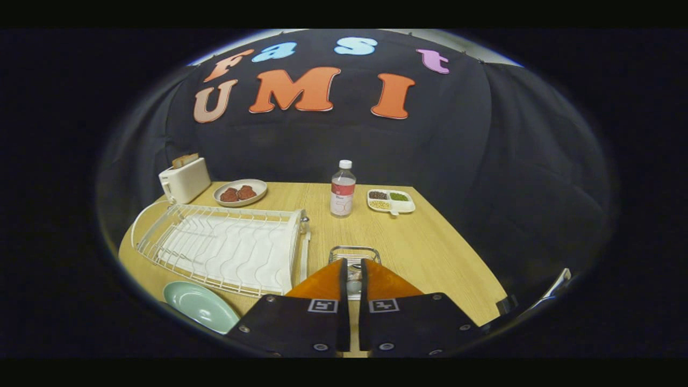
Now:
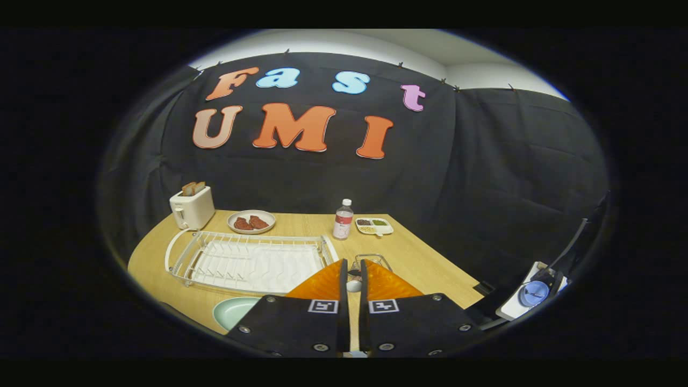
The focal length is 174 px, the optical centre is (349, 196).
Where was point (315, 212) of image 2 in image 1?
[318, 180]
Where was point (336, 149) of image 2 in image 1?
[345, 108]
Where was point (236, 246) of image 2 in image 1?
[213, 222]
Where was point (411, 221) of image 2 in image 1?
[441, 200]
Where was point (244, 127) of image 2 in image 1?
[240, 97]
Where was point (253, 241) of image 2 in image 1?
[238, 215]
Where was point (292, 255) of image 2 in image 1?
[273, 233]
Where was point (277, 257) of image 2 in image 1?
[255, 234]
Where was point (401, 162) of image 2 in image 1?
[428, 126]
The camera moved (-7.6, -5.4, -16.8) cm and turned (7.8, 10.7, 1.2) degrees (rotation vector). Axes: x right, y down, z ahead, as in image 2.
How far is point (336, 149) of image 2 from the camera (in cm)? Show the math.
Same point in image 1: (345, 108)
Lens distortion: too large to triangulate
Estimated depth: about 79.7 cm
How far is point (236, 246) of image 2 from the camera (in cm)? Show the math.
Same point in image 1: (213, 222)
Lens distortion: too large to triangulate
Estimated depth: about 46.9 cm
